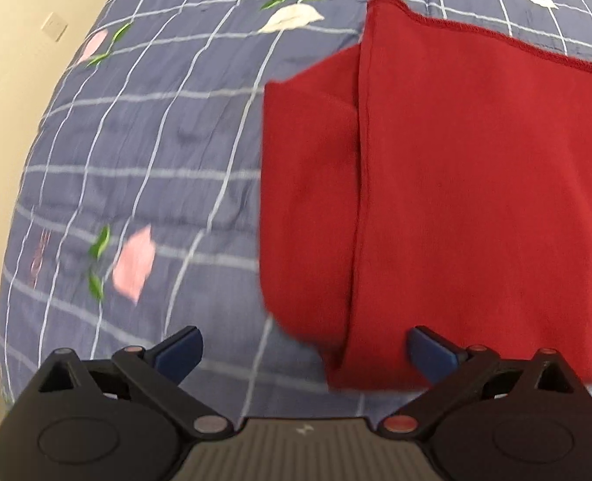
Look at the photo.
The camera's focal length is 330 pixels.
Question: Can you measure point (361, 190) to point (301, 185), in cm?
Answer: 3.2 cm

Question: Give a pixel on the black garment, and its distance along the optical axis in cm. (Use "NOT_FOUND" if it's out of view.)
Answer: NOT_FOUND

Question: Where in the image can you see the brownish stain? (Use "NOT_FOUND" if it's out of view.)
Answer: NOT_FOUND

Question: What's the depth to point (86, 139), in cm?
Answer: 23.8 cm

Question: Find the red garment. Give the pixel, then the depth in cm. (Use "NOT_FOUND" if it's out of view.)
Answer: (478, 194), 16.1 cm

